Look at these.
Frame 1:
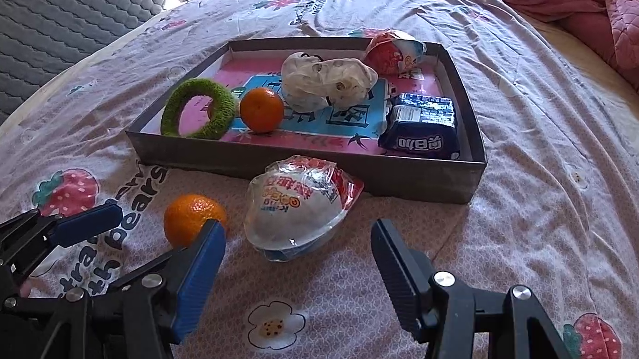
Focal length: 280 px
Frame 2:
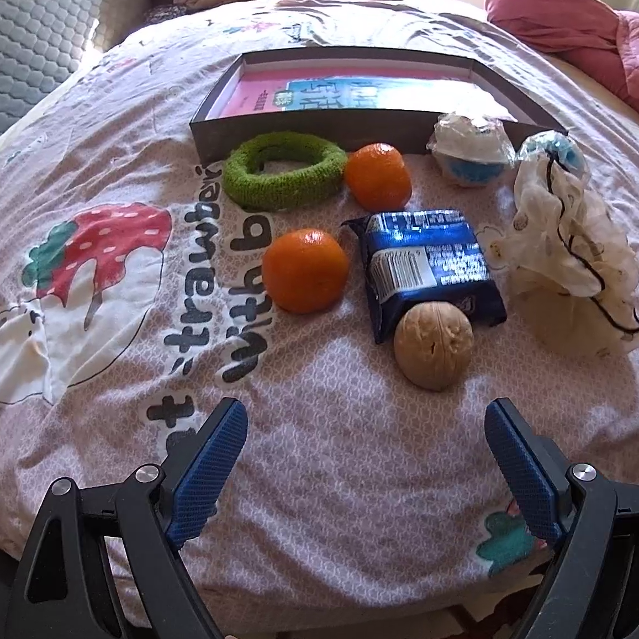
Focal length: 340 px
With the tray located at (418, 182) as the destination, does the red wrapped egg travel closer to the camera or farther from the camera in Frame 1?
closer

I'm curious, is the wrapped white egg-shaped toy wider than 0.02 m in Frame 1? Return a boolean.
true

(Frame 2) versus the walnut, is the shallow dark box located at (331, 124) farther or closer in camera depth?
farther

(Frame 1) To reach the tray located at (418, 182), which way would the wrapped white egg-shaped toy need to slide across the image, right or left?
right

